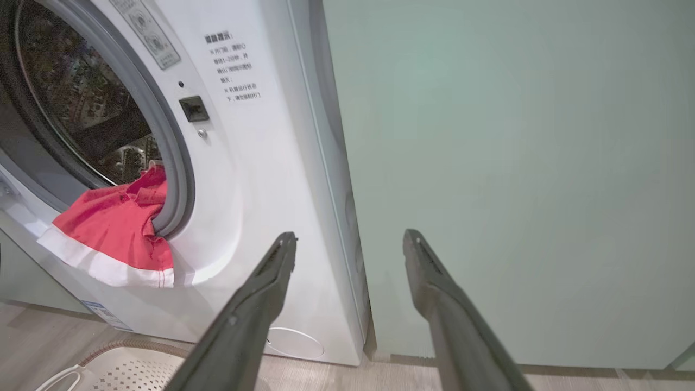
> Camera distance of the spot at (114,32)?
21.4 centimeters
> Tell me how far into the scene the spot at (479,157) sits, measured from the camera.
21.2 centimeters
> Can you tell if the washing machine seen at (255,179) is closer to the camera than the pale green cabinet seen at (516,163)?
no
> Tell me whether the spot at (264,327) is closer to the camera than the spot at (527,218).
yes
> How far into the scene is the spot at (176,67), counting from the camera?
22.2 centimeters
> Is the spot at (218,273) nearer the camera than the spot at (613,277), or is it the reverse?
the spot at (613,277)
